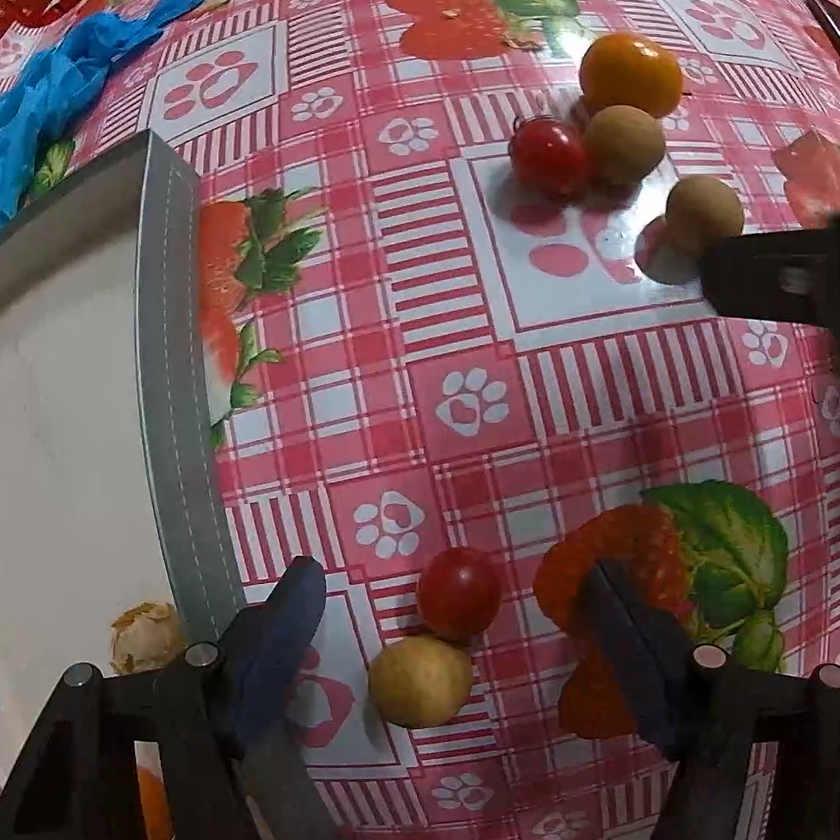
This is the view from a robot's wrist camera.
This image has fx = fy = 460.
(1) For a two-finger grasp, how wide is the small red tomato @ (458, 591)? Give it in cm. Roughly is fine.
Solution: Around 2 cm.
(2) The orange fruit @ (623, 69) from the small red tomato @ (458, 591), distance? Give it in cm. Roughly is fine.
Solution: Around 16 cm.
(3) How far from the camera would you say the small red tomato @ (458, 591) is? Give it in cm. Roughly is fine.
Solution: Around 11 cm.
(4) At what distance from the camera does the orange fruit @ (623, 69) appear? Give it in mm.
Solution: Around 100 mm.
